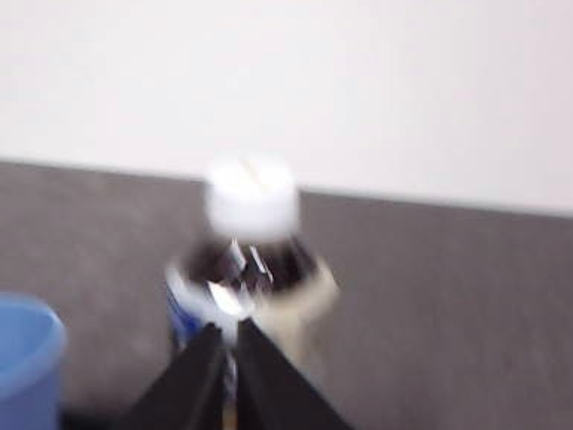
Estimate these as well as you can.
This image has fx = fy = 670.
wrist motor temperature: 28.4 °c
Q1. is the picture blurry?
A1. yes, the whole picture looks blurry.

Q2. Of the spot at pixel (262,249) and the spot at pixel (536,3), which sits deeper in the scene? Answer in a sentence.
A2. In terms of distance to the camera, between the spot at pixel (262,249) and the spot at pixel (536,3) the larger belongs to the spot at pixel (536,3).

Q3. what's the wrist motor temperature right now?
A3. 28.4 °c

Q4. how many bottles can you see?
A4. just one

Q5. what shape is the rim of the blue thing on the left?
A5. the rim looks rounded.

